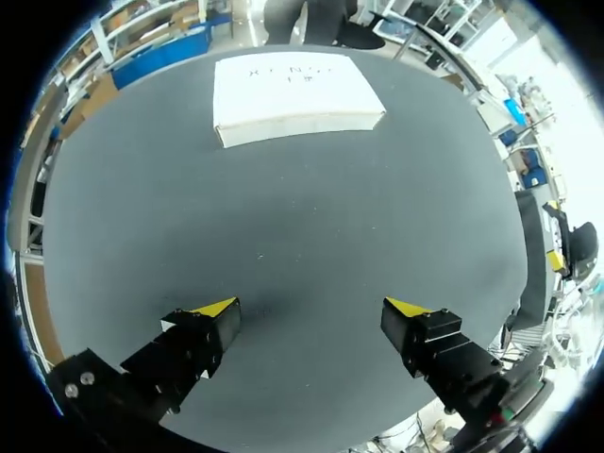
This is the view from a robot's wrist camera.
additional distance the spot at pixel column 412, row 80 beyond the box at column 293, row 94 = 12 centimetres
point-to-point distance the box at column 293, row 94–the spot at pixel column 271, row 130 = 5 centimetres
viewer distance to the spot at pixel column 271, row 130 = 20 centimetres
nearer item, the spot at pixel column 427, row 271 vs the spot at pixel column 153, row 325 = the spot at pixel column 153, row 325
